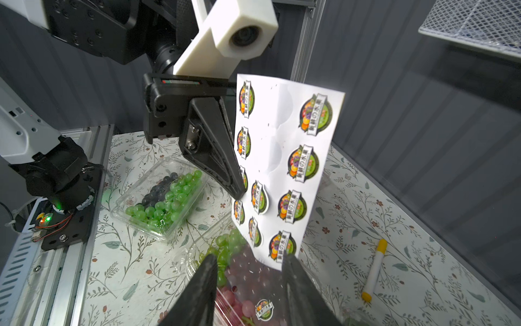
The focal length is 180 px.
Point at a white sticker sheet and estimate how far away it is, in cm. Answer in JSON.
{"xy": [282, 158], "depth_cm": 11.2}
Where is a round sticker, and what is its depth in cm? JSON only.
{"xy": [264, 310], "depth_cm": 23.2}
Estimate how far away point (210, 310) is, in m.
0.081
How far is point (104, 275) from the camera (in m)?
0.322
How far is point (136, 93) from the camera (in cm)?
60.5
